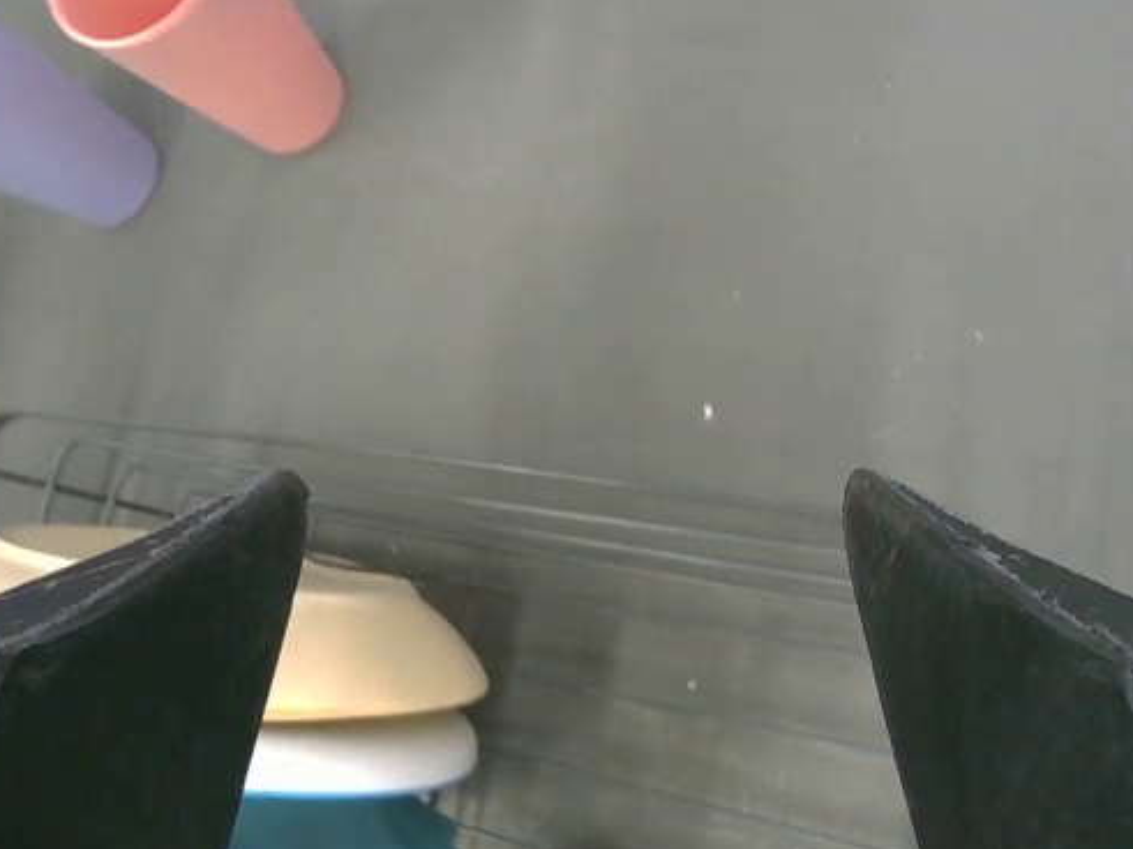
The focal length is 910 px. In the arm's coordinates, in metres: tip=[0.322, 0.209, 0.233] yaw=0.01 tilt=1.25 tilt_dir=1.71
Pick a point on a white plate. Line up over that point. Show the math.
White plate: at (418, 755)
Where the gripper would land: (797, 611)
Gap right in the picture ≈ -0.090 m
Gap up in the picture ≈ -0.046 m
Picture right, in the arm's axes = (cos(yaw), sin(yaw)) = (cos(0.01), sin(0.01)) = (1.000, 0.010)
Picture up, in the arm's axes = (-sin(yaw), cos(yaw)) = (-0.010, 1.000)
Move = gap right · picture right + gap up · picture up = -0.090 · (1.000, 0.010) + (-0.046) · (-0.010, 1.000) = (-0.090, -0.047) m
Target = tip + move = (0.322, 0.209) + (-0.090, -0.047) = (0.232, 0.162) m
Distance to move = √((-0.090)² + (-0.047)²) = 0.102 m
Lined up already (within 0.02 m)? 0.102 ≥ 0.02, so no
